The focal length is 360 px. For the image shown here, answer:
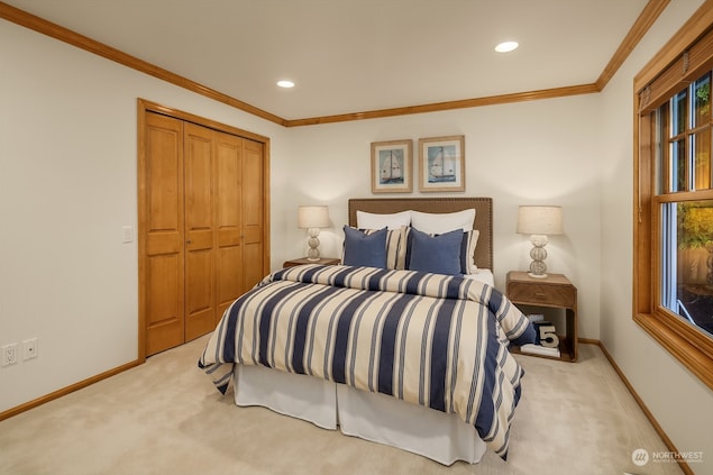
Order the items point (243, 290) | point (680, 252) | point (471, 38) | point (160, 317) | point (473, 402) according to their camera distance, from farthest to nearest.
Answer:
point (243, 290) > point (160, 317) > point (471, 38) > point (680, 252) > point (473, 402)

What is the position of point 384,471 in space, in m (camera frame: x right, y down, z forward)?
(0.13, 1.09, 1.69)

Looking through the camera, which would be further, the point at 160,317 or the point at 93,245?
the point at 160,317

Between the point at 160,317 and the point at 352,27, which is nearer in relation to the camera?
the point at 352,27

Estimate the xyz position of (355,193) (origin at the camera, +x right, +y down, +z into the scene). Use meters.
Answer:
(-0.01, -0.53, 4.36)

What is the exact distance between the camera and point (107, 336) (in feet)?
8.74

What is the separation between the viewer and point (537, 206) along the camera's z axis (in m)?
3.31

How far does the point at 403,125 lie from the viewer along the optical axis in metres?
4.07

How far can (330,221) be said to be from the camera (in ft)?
14.8

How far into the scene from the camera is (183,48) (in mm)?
2601

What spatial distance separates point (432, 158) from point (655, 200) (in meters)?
2.07

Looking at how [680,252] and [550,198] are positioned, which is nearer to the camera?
[680,252]

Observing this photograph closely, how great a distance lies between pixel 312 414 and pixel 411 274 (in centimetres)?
105

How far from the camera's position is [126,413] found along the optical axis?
2.18 meters

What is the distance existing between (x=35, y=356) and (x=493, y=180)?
13.0 ft

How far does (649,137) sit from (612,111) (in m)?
0.78

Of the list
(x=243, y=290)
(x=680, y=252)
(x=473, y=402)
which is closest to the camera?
(x=473, y=402)

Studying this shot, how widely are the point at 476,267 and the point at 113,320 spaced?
10.5 ft

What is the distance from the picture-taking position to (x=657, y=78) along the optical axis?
6.72 feet

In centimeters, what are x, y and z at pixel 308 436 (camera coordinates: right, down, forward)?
(-26, 108, 195)

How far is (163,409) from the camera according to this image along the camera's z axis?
7.30ft

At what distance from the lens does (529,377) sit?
8.77 ft

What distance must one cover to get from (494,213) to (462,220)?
1.43 feet
